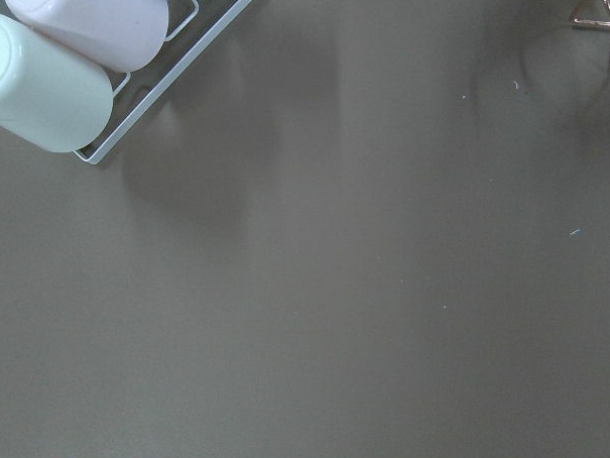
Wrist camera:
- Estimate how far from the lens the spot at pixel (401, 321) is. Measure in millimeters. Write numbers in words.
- three hundred ninety-nine millimetres
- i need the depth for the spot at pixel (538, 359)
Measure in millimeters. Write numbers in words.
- three hundred eighty-seven millimetres
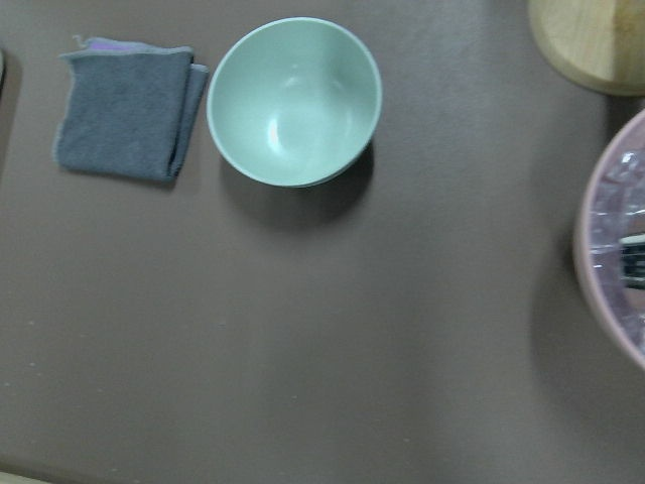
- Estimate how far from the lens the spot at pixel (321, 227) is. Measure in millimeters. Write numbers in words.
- three hundred eighty-nine millimetres
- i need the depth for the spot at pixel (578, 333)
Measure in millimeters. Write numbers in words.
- three hundred forty-three millimetres
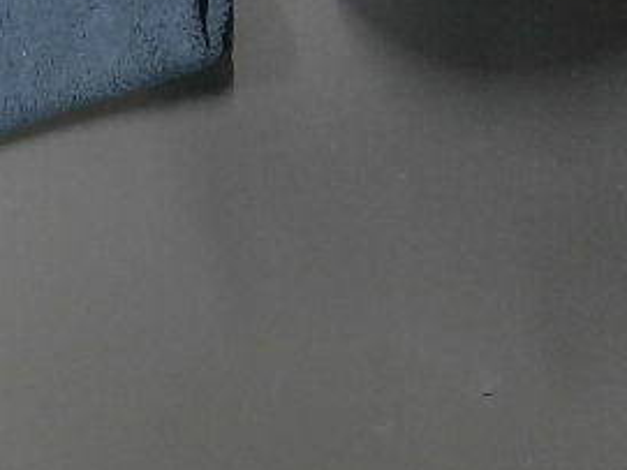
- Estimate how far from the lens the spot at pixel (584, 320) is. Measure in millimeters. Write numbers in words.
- three hundred four millimetres
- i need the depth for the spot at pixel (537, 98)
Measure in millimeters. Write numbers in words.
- three hundred twelve millimetres
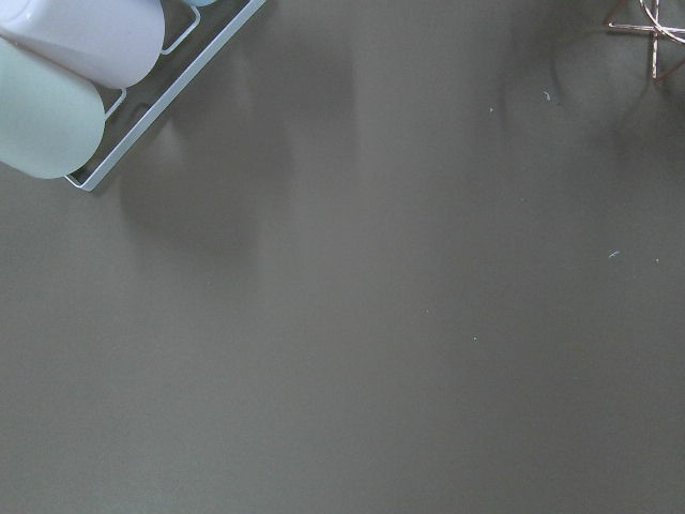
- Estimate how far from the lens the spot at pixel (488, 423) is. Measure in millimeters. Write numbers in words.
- three hundred eighty-four millimetres
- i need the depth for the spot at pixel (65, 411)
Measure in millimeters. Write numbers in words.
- four hundred two millimetres
